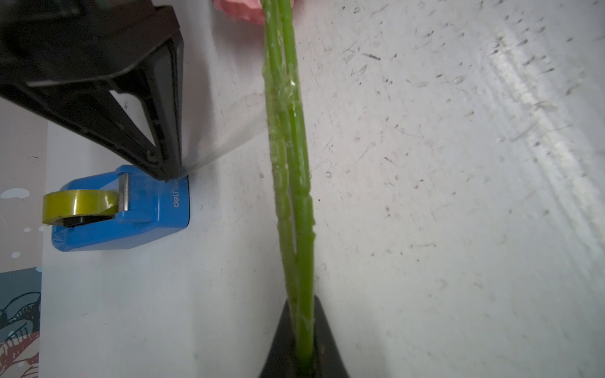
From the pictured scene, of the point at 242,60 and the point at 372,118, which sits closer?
the point at 372,118

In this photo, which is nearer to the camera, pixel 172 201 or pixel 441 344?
pixel 441 344

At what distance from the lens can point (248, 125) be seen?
15.8 centimetres

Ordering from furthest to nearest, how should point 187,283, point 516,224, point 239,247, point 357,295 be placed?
point 187,283 → point 239,247 → point 357,295 → point 516,224

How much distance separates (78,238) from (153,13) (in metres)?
0.175

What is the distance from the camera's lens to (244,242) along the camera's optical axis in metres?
0.148

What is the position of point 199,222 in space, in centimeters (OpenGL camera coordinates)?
(-8.2, -2.8, -17.1)

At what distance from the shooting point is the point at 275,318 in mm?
132

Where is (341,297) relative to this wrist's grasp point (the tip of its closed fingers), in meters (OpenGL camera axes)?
(0.021, -0.007, -0.020)

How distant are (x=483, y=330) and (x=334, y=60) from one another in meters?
0.147

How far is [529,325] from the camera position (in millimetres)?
82

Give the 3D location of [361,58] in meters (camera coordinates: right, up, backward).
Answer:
(0.035, 0.069, -0.124)

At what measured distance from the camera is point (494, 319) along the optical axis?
0.285ft

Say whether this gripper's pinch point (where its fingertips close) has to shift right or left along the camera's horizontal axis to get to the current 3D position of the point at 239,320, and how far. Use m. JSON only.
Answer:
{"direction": "left", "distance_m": 0.042}

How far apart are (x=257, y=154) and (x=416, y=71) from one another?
0.348 ft

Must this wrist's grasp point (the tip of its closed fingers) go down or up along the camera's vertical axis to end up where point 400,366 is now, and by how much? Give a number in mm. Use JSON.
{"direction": "down", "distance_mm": 30}

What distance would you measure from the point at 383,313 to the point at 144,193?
170mm

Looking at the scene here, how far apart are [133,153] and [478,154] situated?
0.591 ft

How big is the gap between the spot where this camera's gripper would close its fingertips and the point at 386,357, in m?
0.050

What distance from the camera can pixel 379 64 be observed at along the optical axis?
4.68 inches

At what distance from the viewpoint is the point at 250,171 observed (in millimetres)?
153

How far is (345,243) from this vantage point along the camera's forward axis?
0.117 metres

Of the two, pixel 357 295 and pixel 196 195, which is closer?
pixel 357 295

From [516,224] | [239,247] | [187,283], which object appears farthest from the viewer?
[187,283]

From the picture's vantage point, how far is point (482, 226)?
9.1cm

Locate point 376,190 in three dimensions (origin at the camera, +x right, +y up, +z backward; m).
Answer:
(0.040, -0.003, -0.113)

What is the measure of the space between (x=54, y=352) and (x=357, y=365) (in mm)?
391
